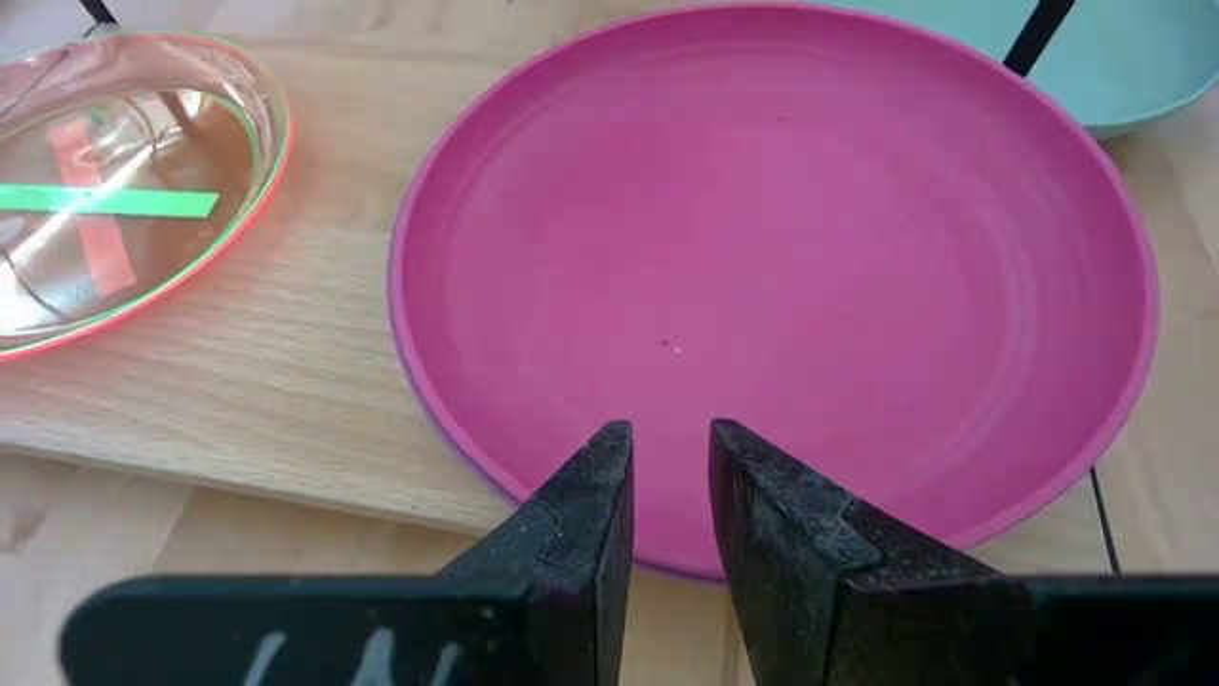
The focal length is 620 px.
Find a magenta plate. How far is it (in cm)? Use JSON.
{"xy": [774, 258], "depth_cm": 19.3}
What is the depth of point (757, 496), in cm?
7.9
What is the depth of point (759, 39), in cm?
22.0
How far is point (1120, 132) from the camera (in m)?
0.252
